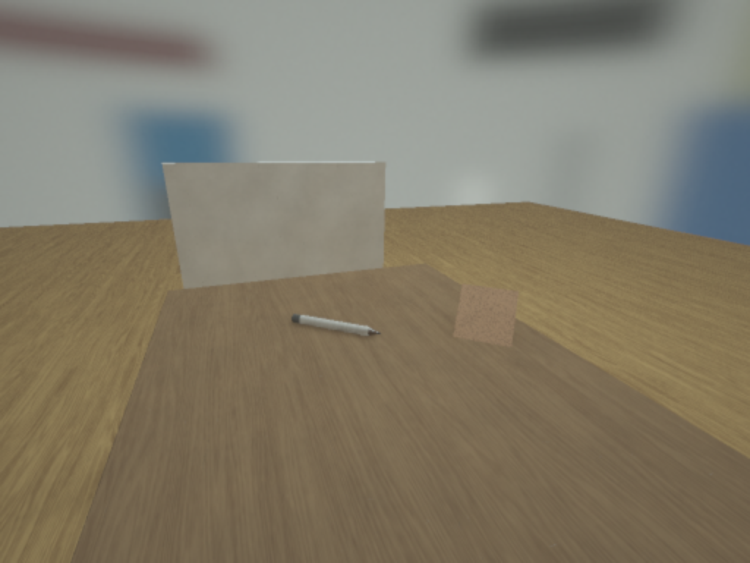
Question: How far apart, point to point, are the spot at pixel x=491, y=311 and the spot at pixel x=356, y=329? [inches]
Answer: 7.3

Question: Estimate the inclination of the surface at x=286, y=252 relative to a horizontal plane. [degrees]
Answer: 90

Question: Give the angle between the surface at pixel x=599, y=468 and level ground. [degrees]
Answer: 0

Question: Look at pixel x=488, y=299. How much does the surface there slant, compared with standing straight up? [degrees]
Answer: 40

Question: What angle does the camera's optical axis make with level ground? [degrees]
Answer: 20

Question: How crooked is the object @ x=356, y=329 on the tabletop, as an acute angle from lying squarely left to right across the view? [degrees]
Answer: 19

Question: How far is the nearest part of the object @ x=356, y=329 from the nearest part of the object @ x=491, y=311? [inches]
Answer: 3.9

